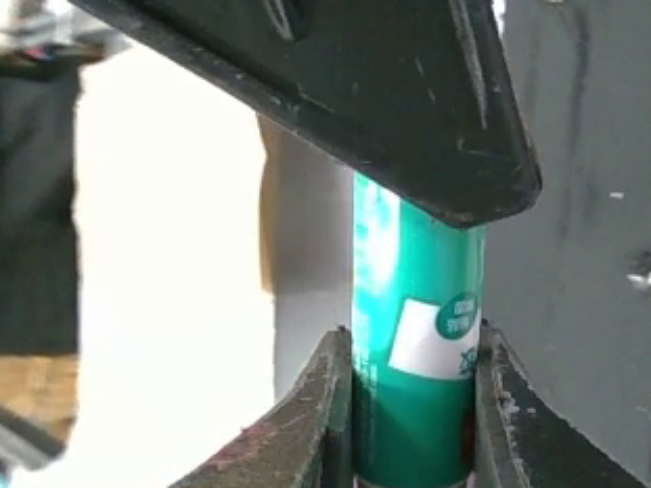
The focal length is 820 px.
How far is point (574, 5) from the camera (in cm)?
41.0
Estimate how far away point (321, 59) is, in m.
0.099
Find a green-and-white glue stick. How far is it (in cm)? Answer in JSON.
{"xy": [417, 267], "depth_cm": 11.6}
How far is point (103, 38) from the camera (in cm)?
74.1
